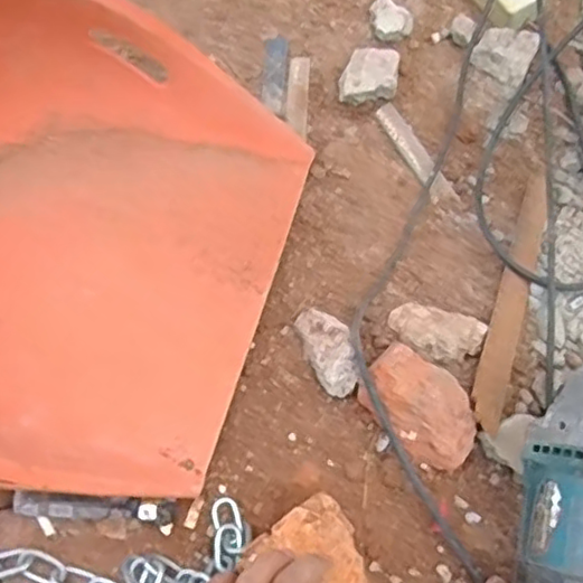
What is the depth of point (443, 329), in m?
0.632
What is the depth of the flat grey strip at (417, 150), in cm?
77.4
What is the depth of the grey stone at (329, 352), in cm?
63.0
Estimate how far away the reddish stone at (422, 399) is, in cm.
59.8
